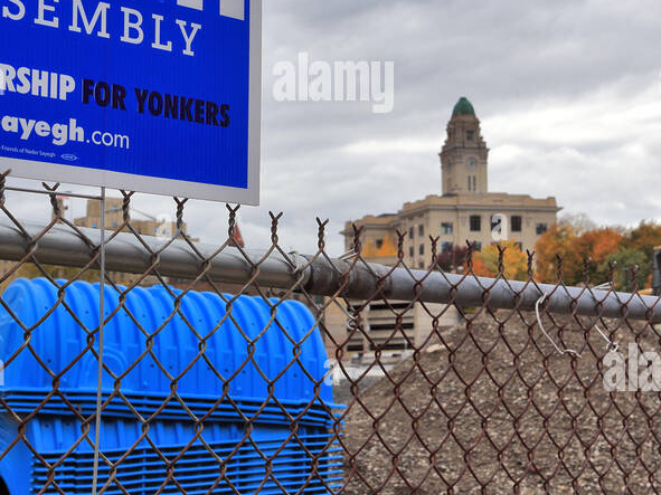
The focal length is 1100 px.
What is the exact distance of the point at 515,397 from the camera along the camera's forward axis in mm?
14125

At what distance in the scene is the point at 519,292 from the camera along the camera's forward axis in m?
2.54

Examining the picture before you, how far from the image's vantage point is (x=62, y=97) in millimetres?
1966

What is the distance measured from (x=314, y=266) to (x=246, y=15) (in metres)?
0.56

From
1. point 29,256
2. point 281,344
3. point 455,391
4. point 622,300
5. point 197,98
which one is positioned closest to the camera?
point 29,256

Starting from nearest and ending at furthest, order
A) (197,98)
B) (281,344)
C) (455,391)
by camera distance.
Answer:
(197,98) < (281,344) < (455,391)

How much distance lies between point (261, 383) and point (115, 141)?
5189mm

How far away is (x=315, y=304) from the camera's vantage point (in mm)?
2325

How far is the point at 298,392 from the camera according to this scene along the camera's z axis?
807cm

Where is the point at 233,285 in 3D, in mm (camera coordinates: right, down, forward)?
(-183, 70, 2091)

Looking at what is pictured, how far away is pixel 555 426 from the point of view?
11.7 m

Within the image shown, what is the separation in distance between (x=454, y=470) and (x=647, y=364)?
2.55m

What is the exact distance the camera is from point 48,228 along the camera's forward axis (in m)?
1.76

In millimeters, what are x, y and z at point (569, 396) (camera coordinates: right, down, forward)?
(2902, 1788, 13621)

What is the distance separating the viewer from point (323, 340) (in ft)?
9.83

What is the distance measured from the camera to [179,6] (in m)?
2.15

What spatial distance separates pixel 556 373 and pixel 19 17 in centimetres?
1304

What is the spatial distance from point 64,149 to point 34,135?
65mm

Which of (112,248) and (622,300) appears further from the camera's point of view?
(622,300)

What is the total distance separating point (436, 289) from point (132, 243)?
2.47 ft

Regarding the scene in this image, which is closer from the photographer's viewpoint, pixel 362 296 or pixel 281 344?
pixel 362 296

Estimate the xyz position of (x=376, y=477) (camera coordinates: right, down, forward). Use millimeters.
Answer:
(470, 2347, 11619)

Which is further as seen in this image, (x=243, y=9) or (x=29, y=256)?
(x=243, y=9)
